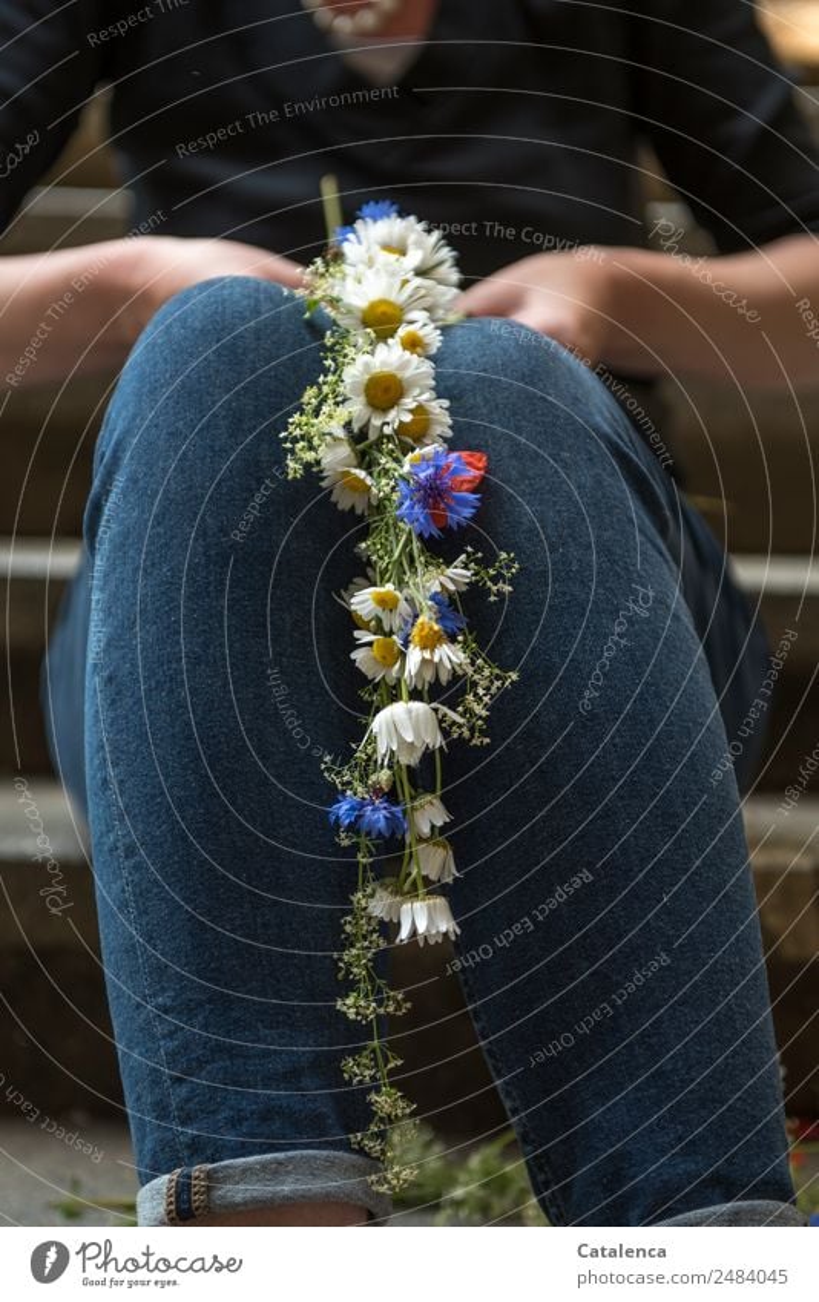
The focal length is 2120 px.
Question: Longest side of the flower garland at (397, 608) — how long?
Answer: 51.0 centimeters

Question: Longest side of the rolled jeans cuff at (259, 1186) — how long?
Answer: 11.9 centimeters

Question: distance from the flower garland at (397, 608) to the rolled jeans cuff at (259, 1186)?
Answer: 29.9 centimeters

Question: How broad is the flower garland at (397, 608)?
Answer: 8.1 centimeters

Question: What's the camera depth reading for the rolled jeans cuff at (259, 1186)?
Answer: 102.4 centimeters

